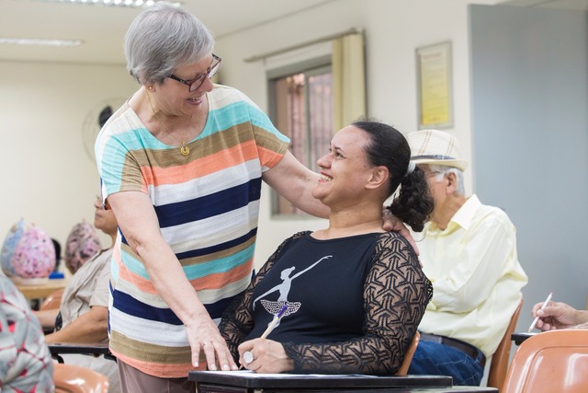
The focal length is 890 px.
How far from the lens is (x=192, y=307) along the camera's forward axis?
1866 mm

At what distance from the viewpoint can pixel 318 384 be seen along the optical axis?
5.49 ft

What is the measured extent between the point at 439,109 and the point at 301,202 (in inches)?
146

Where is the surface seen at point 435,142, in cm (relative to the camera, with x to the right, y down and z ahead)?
(55, -21, 349)

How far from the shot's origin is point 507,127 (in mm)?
5363

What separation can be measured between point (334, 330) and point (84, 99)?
27.2 ft

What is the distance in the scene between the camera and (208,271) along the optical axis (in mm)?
2152

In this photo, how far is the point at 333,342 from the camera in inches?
77.9

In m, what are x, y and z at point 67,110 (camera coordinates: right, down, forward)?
(-2.47, -0.93, 9.76)

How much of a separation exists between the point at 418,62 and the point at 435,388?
4590mm

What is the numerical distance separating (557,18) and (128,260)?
4.10 metres

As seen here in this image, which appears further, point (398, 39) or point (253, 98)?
point (253, 98)

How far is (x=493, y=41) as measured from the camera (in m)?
5.34

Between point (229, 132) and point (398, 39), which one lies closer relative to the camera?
point (229, 132)

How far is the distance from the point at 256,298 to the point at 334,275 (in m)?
0.24

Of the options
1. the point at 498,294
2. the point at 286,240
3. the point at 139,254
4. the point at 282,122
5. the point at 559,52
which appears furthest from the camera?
the point at 282,122

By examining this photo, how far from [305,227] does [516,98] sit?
8.51 feet

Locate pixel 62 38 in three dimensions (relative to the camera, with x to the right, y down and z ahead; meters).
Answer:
(-2.17, -1.48, 8.39)

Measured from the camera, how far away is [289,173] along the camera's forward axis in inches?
92.0

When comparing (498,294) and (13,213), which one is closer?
(498,294)

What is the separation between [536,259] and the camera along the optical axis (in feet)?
17.3

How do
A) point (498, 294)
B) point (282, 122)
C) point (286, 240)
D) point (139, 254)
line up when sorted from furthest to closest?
point (282, 122) → point (498, 294) → point (286, 240) → point (139, 254)

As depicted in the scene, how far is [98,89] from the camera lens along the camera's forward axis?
9.91m
